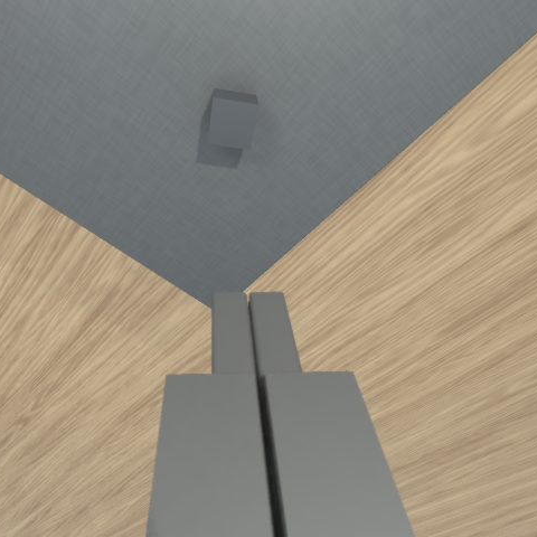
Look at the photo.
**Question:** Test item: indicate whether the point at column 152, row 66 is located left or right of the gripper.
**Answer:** In the photo, the point at column 152, row 66 is found to the left of the gripper.

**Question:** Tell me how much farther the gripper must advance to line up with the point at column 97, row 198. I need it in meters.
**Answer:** The forward distance from the fingertips along the tool axis to the point at column 97, row 198 is 0.32 m.

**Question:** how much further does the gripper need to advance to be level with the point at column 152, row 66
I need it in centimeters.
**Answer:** The along-axis distance from the fingertips to the point at column 152, row 66 works out to 31 cm.

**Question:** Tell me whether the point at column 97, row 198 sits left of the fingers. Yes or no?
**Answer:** Yes

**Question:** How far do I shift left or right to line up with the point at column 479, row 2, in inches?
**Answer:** The lateral offset of the point at column 479, row 2 from the gripper fingertips is 9 in right.

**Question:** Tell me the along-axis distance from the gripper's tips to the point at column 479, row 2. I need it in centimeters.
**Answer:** The point at column 479, row 2 lies ahead of the gripper tips, along the gripper axis, by 31 cm.

